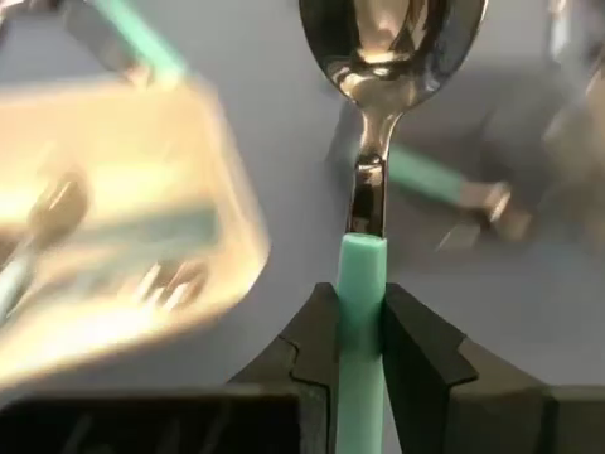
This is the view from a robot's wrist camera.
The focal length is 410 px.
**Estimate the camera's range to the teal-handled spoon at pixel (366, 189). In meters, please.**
0.099 m

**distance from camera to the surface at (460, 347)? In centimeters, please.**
6.9 cm

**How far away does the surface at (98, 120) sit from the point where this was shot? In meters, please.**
0.249 m

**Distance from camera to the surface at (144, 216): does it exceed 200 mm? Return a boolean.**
true

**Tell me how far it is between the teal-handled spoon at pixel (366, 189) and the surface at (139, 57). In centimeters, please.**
31.4 cm

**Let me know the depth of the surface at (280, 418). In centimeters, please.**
3.5 cm

